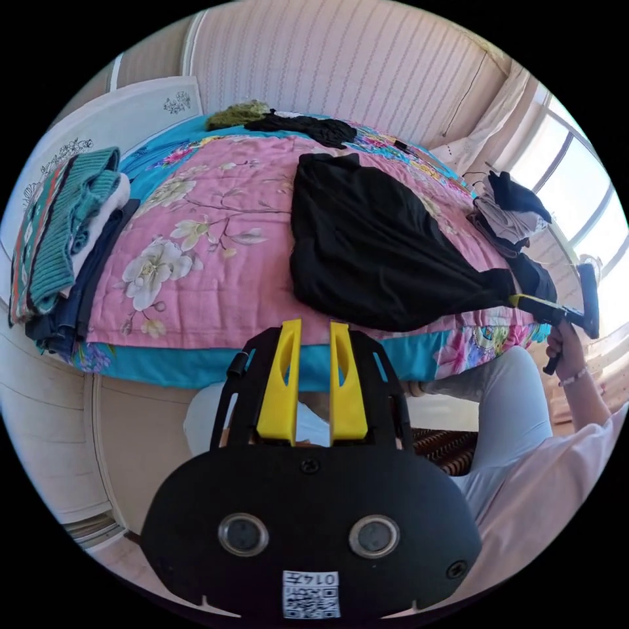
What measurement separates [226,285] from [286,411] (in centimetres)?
20.4

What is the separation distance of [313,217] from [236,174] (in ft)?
0.862

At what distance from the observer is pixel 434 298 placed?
26.8 cm

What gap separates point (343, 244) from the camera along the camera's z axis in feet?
0.918

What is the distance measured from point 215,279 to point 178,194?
0.909 feet

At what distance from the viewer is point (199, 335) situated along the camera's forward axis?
20.3cm

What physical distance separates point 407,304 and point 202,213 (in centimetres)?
37.2

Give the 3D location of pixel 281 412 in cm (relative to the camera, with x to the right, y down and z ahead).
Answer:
(-1.4, 3.6, 6.6)

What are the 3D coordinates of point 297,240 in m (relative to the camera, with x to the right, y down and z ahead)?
(-0.029, -0.122, 0.265)

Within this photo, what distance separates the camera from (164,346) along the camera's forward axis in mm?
194

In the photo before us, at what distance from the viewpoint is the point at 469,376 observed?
0.443 metres

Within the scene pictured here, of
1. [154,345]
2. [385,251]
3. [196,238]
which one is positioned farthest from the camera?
[385,251]

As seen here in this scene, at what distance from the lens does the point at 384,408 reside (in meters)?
0.068

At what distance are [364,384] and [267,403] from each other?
0.140 ft

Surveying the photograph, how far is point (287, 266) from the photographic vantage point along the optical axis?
25.0 cm

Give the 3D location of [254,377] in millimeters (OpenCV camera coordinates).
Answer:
(-28, 26, 79)

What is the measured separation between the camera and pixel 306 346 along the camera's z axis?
0.230 metres

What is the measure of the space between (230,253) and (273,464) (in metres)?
0.260

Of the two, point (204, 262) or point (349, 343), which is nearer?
point (349, 343)

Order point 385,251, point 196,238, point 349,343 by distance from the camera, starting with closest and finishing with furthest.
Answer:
point 349,343
point 196,238
point 385,251

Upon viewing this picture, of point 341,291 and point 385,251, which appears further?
point 385,251

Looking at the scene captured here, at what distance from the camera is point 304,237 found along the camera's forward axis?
26.7 cm
